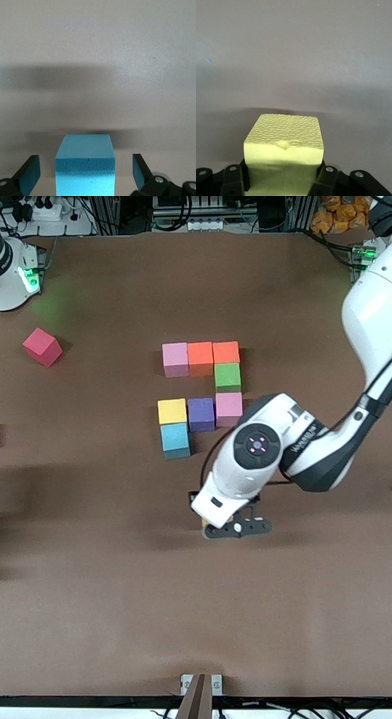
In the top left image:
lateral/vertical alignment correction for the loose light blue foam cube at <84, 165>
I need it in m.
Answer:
0.002 left, 0.005 down
